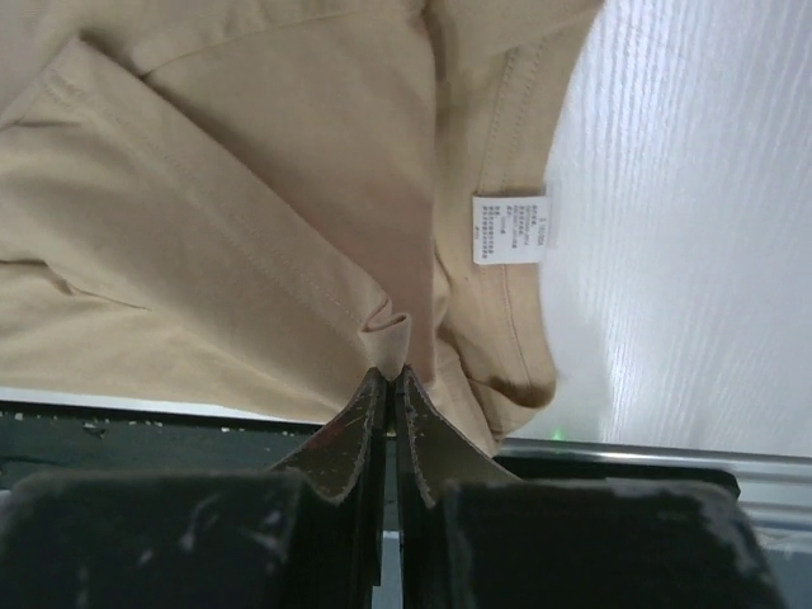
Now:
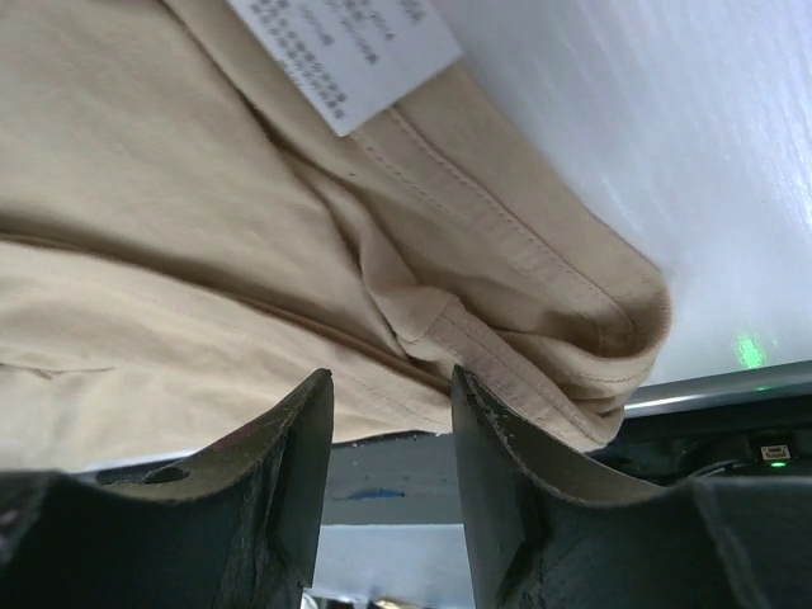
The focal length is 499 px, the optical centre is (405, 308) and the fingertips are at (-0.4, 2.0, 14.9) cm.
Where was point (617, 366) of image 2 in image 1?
[519, 412]
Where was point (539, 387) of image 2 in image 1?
[478, 417]
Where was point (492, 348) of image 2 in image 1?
[463, 384]
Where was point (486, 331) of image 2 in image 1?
[464, 378]
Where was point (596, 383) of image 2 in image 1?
[504, 421]
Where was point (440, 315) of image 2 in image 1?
[450, 362]
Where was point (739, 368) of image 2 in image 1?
[552, 438]
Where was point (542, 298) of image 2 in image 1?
[497, 367]
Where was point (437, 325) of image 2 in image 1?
[446, 366]
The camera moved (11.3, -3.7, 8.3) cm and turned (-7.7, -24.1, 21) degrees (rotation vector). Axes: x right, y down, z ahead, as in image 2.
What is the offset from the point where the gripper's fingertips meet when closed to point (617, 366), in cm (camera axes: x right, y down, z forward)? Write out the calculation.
In image 1: (519, 412)
Lens distortion: small
Corrected for the turn = (519, 412) rotated by (7.7, 24.1, -21) degrees = (798, 258)
Parallax in x = 798 - 617 = 181 px
Pixels from centre = 798 - 405 = 393 px
Depth = (focal length · move right - pixels from centre · move ahead) / parallax = (499 · 11.3 - 393 · 8.3) / 181 = (5638.7 - 3261.9) / 181 = 2376.8 / 181 = 13.1 cm
Right of the camera = (x - centre x) · depth / focal length = (617 - 405) · 13.1 / 499 = 5.6 cm
Down from the camera = (y - centre y) · depth / focal length = (366 - 308) · 13.1 / 499 = 1.5 cm
From the fingertips = (right, down, depth) - fingertips = (5.6, 1.5, 13.1) - (-0.4, 2.0, 14.9) = (6.0, -0.5, -1.8) cm
Between the fingers? no
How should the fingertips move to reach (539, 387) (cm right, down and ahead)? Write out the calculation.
In image 1: (478, 417)
Lens distortion: small
Corrected for the turn = (478, 417) rotated by (7.7, 24.1, -21) degrees = (743, 281)
Parallax in x = 743 - 539 = 204 px
Pixels from centre = 743 - 405 = 338 px
Depth = (focal length · move right - pixels from centre · move ahead) / parallax = (499 · 11.3 - 338 · 8.3) / 204 = (5638.7 - 2805.4) / 204 = 2833.3 / 204 = 13.9 cm
Right of the camera = (x - centre x) · depth / focal length = (539 - 405) · 13.9 / 499 = 3.7 cm
Down from the camera = (y - centre y) · depth / focal length = (387 - 308) · 13.9 / 499 = 2.2 cm
From the fingertips = (right, down, depth) - fingertips = (3.7, 2.2, 13.9) - (-0.4, 2.0, 14.9) = (4.1, 0.2, -1.0) cm
Between the fingers? maybe
